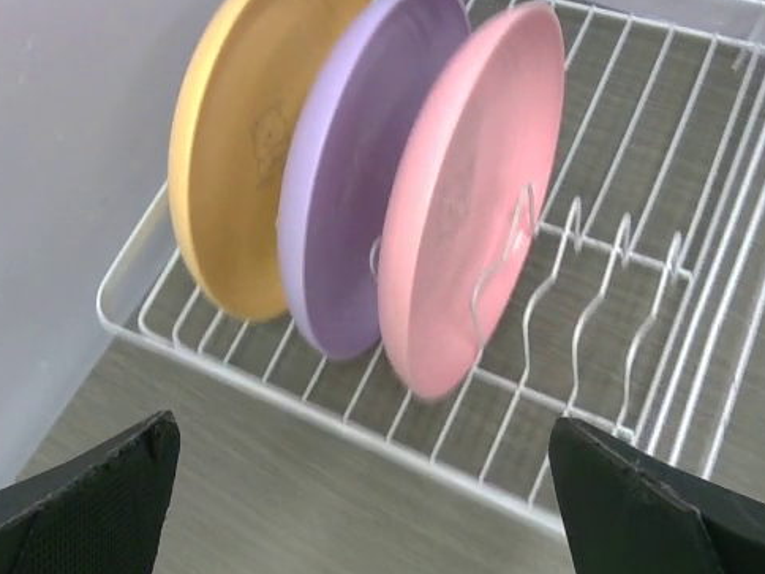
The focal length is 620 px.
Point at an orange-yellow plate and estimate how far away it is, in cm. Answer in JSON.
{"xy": [248, 144], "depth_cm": 30.7}
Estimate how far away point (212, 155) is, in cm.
28.3
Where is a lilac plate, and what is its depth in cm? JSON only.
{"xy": [351, 160], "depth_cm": 27.4}
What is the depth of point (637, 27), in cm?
47.0
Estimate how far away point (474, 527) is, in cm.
37.1
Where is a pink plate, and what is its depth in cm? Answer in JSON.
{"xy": [470, 207], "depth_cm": 31.9}
